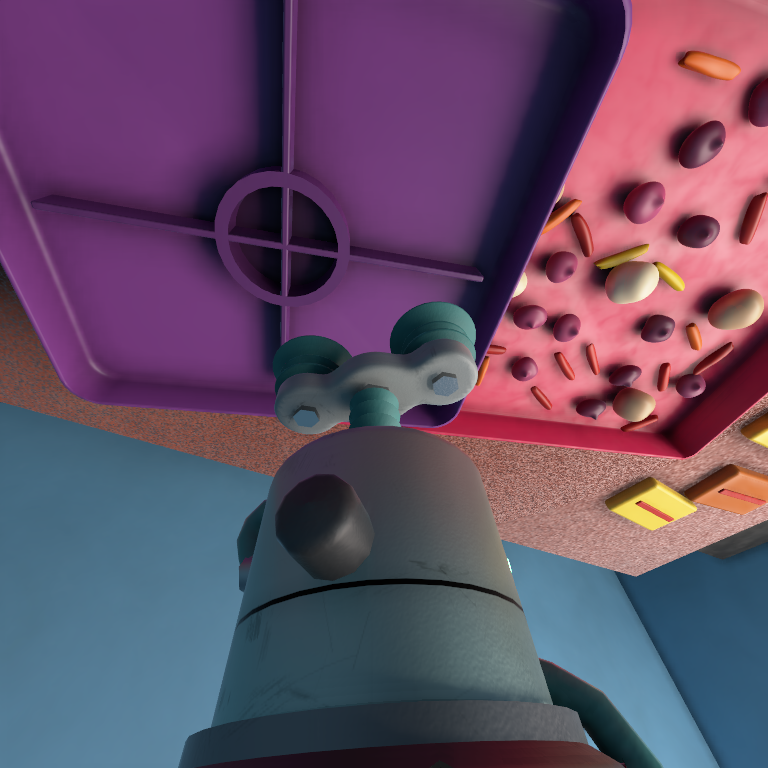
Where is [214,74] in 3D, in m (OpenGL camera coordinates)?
(-0.117, 0.214, -0.235)

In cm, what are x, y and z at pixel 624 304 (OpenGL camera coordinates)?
(30.6, 10.1, -43.3)

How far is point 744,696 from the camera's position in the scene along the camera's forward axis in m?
1.111

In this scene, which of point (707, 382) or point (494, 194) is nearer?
point (494, 194)

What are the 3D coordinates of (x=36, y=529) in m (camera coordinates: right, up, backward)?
(-0.685, -0.287, -0.669)

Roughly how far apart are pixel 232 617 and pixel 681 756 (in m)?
1.452

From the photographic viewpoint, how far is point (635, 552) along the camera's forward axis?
3.011ft

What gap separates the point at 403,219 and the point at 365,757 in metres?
0.330

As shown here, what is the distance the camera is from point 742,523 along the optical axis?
0.840 meters

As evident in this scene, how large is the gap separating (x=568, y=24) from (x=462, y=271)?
17.4 centimetres

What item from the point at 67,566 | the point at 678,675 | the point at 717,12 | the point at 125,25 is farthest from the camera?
the point at 678,675

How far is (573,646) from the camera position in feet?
3.751

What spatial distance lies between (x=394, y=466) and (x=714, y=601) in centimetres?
187.2

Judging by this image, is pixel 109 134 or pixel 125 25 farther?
pixel 109 134

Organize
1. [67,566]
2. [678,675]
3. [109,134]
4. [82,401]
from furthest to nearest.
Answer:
[678,675] → [67,566] → [82,401] → [109,134]

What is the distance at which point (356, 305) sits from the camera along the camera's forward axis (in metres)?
0.355

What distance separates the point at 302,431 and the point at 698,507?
3.393ft

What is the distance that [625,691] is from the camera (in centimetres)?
112.3

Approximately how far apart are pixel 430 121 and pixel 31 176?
1.018ft

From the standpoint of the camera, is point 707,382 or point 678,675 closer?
point 707,382

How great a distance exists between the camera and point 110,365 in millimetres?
374

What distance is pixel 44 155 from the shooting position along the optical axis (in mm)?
254

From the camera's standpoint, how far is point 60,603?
0.616 metres
